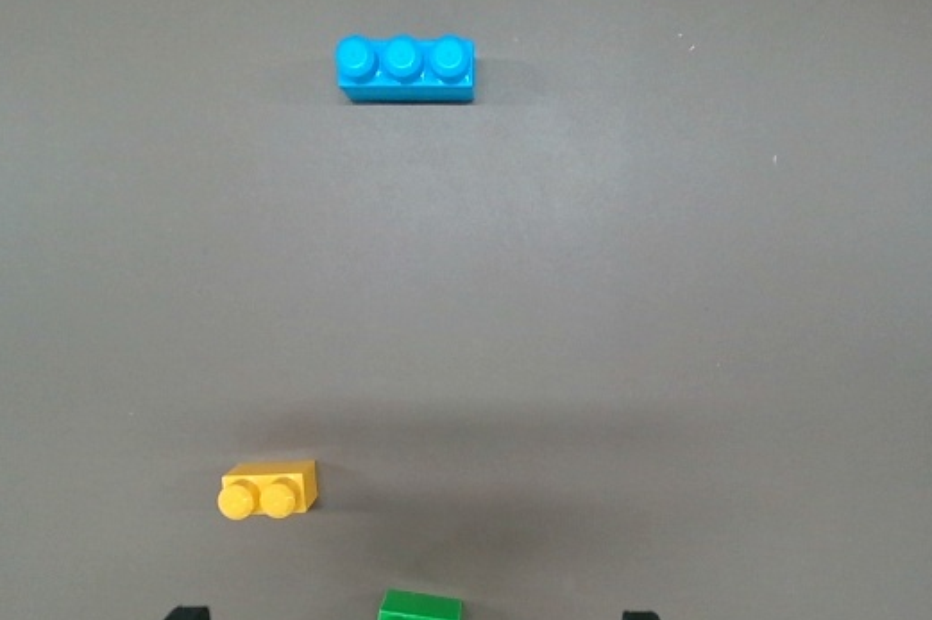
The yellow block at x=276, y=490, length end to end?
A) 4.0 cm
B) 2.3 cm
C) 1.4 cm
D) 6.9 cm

D) 6.9 cm

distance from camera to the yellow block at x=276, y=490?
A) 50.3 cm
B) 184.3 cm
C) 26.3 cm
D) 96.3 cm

A) 50.3 cm

